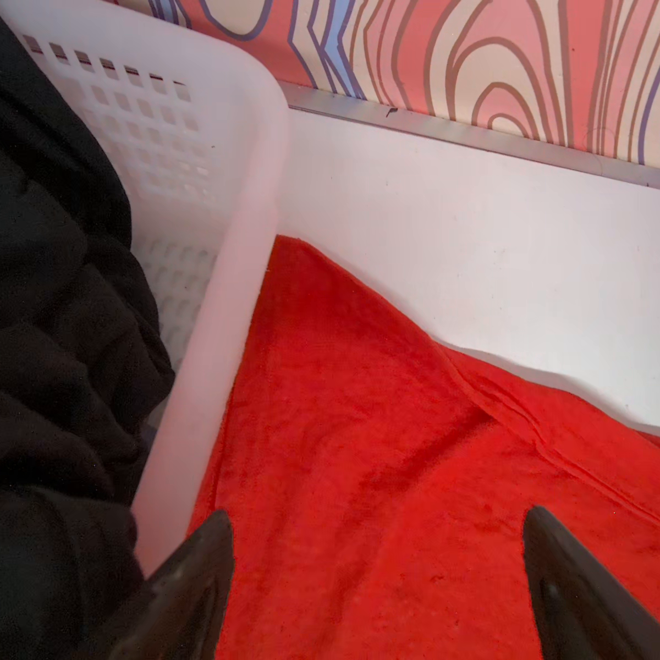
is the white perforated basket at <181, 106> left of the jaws Yep.
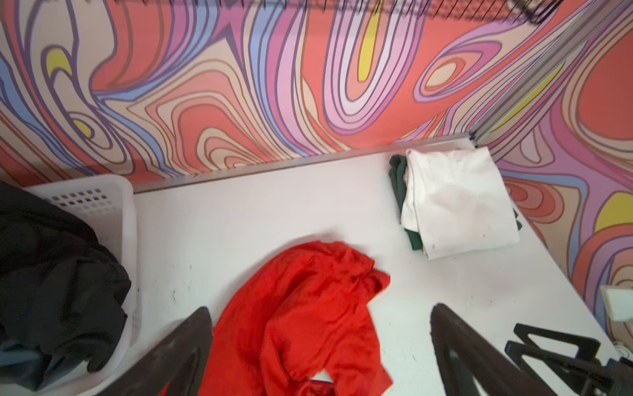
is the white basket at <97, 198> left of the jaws Yep.
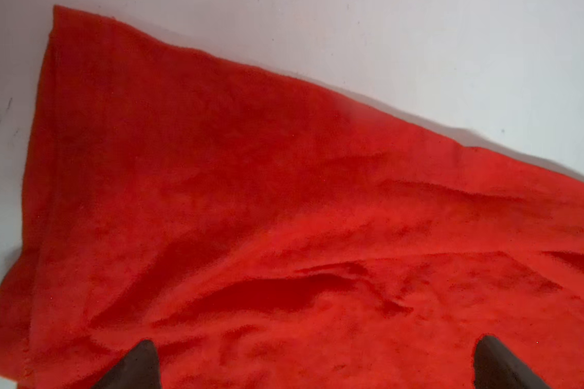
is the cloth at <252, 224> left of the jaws Yep.
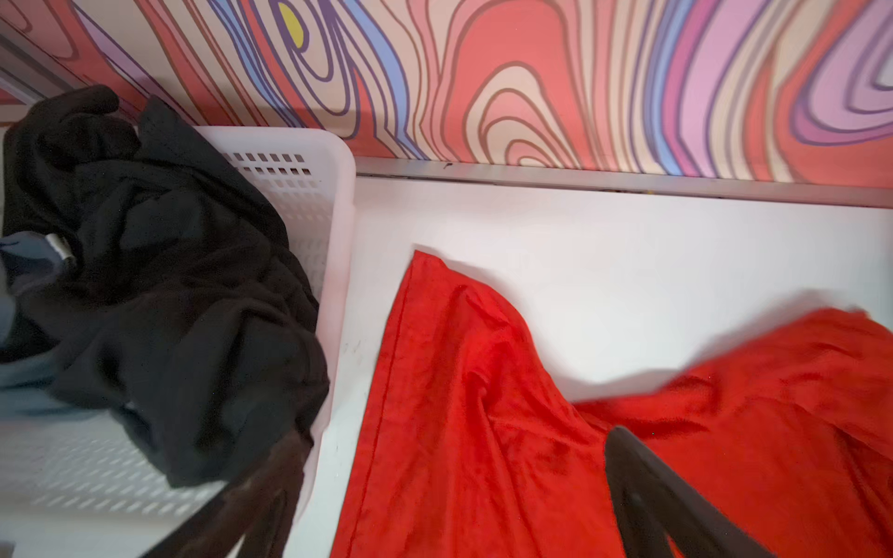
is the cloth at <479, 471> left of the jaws Nope.
